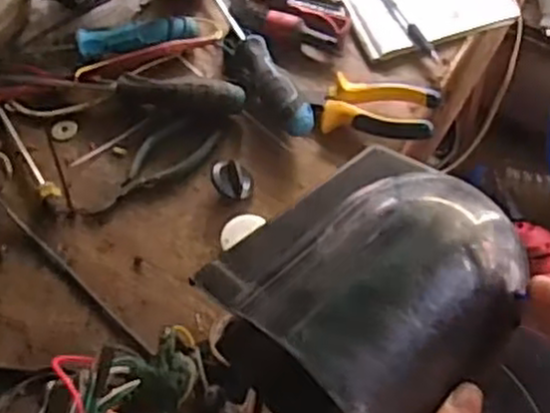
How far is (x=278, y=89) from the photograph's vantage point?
609mm

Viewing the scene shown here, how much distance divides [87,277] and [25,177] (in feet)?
0.366

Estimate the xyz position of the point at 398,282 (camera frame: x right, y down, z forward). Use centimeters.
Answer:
(5.4, 3.2, 33.0)

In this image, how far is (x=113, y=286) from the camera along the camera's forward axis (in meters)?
0.585

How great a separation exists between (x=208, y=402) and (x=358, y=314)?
0.332ft

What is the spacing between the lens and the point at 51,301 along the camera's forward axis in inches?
22.91

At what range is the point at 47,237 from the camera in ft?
1.989

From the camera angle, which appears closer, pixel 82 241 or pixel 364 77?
pixel 82 241

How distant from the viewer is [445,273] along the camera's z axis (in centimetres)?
33.7

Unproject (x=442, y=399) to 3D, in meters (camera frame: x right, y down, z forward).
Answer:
(0.071, 0.080, 0.325)

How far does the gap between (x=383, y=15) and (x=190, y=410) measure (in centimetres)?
43.9

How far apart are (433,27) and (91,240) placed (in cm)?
35.9

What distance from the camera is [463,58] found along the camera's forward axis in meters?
0.680

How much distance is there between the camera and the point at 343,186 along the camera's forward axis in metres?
0.388

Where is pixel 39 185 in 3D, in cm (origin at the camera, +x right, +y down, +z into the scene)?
(-19.4, -1.9, 62.1)

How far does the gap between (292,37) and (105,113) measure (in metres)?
0.182

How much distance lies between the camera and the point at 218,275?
1.156ft

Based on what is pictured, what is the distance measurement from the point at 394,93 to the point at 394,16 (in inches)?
3.91

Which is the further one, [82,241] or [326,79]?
[326,79]

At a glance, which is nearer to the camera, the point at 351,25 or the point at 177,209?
the point at 177,209

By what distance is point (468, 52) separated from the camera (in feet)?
2.266
